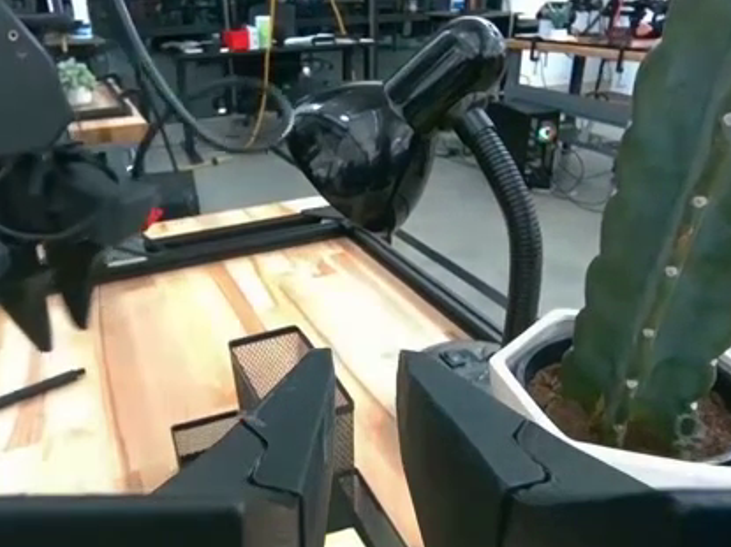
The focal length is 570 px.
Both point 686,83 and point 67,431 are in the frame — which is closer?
point 686,83

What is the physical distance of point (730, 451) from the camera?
26.7cm

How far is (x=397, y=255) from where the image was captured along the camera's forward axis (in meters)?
0.732

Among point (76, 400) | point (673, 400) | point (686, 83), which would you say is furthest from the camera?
point (76, 400)

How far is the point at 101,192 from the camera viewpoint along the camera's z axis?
0.347 meters

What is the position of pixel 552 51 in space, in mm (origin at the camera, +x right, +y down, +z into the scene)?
(1032, -1236, 3283)

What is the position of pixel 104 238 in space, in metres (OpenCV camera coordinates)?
(-0.173, -0.023, 0.368)

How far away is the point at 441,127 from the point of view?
16.14 inches

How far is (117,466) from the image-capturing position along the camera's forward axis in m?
0.418

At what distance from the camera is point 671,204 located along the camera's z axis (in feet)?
0.815

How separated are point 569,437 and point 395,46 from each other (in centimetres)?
428.8

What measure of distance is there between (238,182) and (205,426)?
316.1 centimetres

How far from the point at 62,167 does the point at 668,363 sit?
0.350m

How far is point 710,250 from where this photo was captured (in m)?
0.243

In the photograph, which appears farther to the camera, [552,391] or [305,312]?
[305,312]

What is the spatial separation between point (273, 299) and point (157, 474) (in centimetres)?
27.6

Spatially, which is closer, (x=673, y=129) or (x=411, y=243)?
(x=673, y=129)

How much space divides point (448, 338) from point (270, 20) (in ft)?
10.833

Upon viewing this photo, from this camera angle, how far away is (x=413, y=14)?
162.00 inches

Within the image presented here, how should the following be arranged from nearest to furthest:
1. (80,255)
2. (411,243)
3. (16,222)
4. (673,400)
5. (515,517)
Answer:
(515,517)
(673,400)
(16,222)
(80,255)
(411,243)

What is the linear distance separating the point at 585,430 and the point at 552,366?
4.7 centimetres

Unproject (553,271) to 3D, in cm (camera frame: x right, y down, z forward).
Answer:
(81.7, -0.7, 257.6)

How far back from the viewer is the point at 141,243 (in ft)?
2.435
